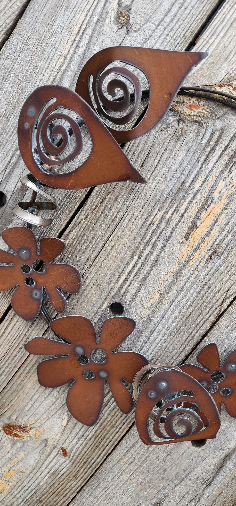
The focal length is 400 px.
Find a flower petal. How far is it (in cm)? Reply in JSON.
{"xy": [124, 372], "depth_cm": 34.2}
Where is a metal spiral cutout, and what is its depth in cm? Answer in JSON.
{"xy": [112, 93], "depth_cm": 28.4}
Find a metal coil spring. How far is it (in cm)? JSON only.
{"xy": [33, 205], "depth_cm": 33.0}
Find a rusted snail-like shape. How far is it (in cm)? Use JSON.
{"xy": [155, 73], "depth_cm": 27.2}
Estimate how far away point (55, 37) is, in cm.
35.2
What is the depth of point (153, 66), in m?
0.271
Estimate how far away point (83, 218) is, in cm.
35.8
